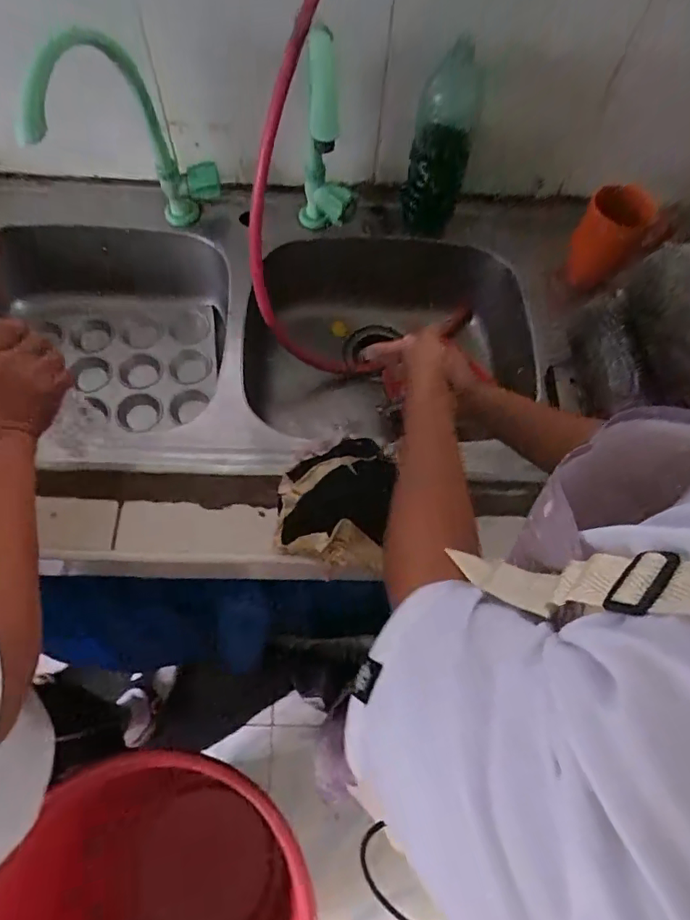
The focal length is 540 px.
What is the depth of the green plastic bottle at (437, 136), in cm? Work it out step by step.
Edges: (465, 35), (420, 236)
True size ≈ 27.2 cm
Size in the image = √((465 − 420)² + (236 − 35)²) = 206 px
Distance from the camera = focal length × true size / size in the image = 540 × 27.2 / 206 = 71.3 cm
